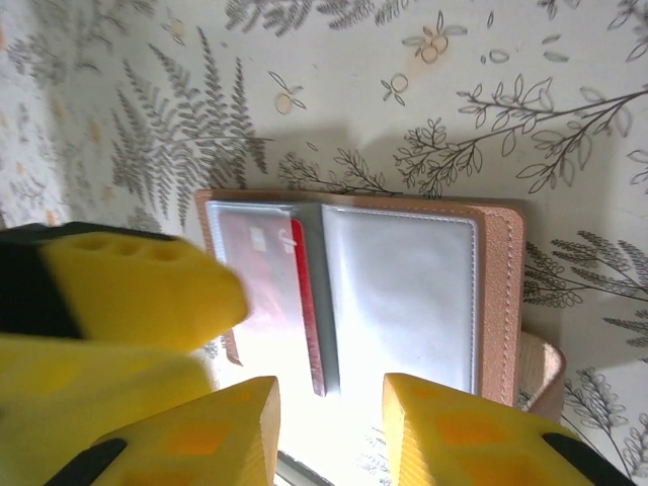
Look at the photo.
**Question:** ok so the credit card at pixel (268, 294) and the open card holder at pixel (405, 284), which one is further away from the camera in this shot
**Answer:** The credit card is further away.

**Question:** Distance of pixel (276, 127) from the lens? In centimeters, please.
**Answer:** Somewhere near 16.6cm.

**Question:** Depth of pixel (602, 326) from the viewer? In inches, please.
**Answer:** 4.4in, roughly.

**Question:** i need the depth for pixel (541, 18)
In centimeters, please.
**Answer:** Depth: 9.9cm.

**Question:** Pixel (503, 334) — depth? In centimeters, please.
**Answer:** Maybe 11.9cm.

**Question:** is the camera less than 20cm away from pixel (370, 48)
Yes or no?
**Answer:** Yes

